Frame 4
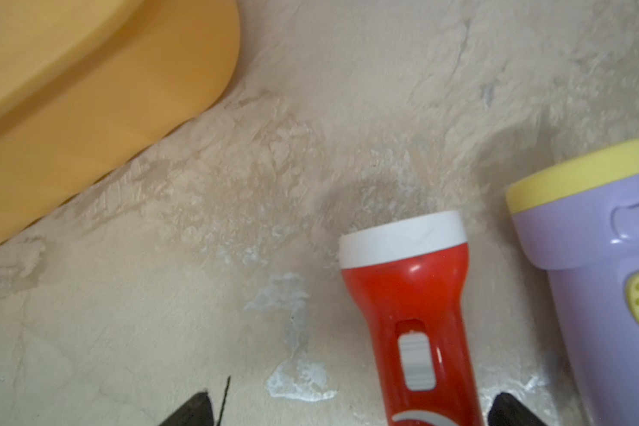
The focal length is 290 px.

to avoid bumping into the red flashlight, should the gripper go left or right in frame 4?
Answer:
left
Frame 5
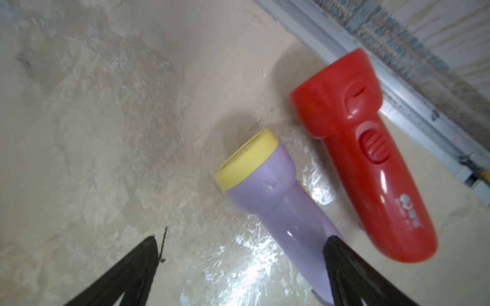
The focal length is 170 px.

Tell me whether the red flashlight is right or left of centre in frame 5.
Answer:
right
